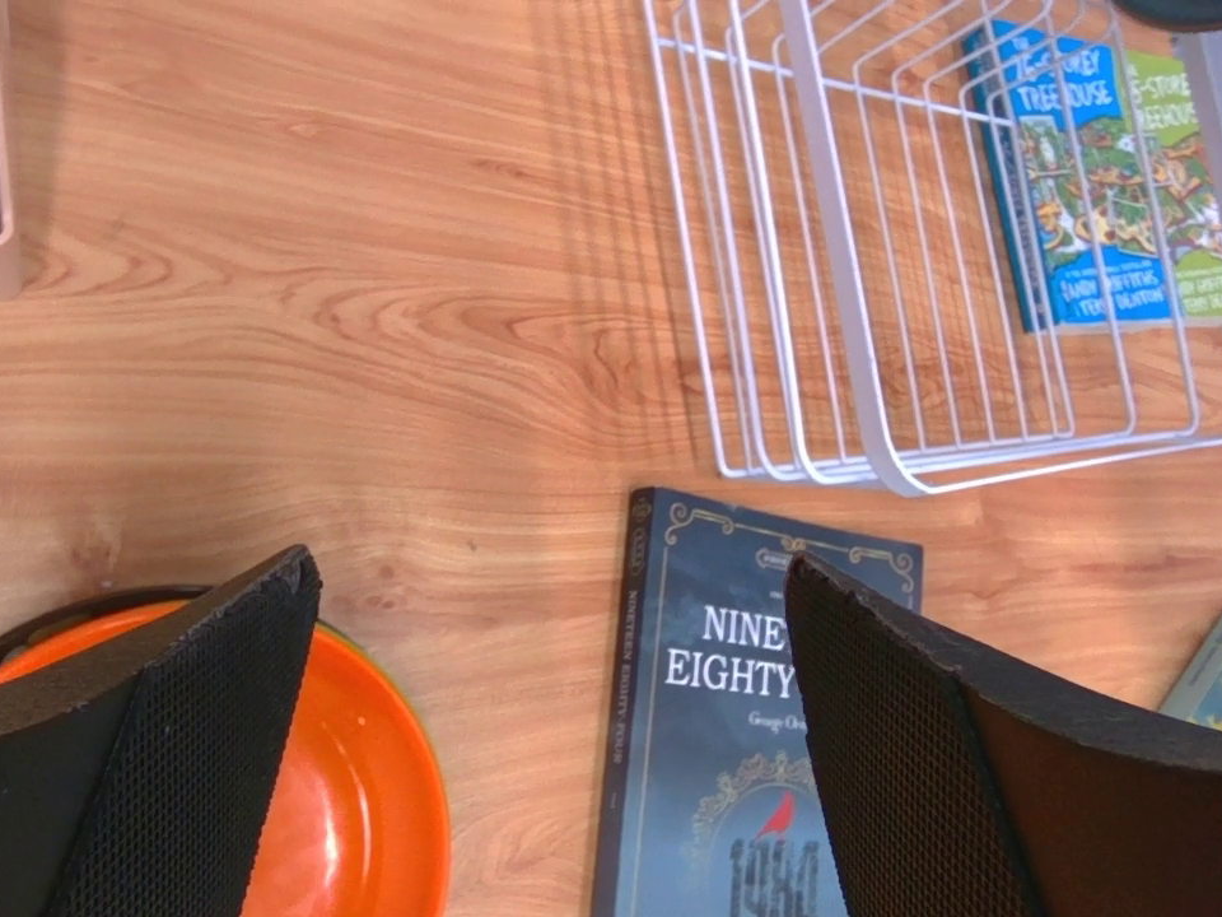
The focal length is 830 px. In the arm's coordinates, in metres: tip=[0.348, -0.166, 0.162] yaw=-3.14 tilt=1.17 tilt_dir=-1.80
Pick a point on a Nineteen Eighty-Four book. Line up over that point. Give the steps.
Nineteen Eighty-Four book: at (740, 763)
Where the gripper would land: (337, 613)
Gap right in the image ≈ 0.161 m
Gap up in the image ≈ -0.054 m
Image right, in the arm's axes = (cos(yaw), sin(yaw)) = (cos(-3.14), sin(-3.14)) = (-1.000, -0.002)
Image up, in the arm's axes = (-sin(yaw), cos(yaw)) = (0.002, -1.000)
Move = gap right × image right + gap up × image up = 0.161 × (-1.000, -0.002) + (-0.054) × (0.002, -1.000) = (-0.161, 0.054) m
Goal = tip + move = (0.348, -0.166) + (-0.161, 0.054) = (0.187, -0.112) m
Distance to move = √((-0.161)² + 0.054²) = 0.170 m
Already lined up (within 0.02 m)? 0.170 ≥ 0.02, so no
